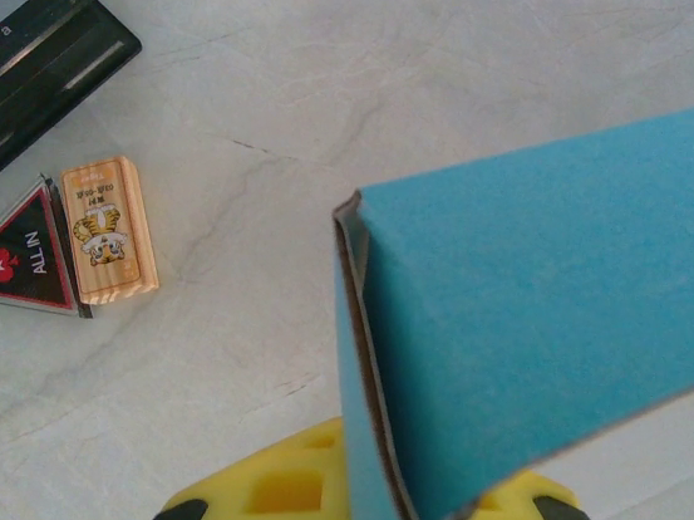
- What depth would a depth sensor at the camera report for the small wooden block (millimetres)? Leave out the unit.
= 208
- What's the z-distance of the triangular black token from the camera (millimetres)? Leave out the unit.
= 213
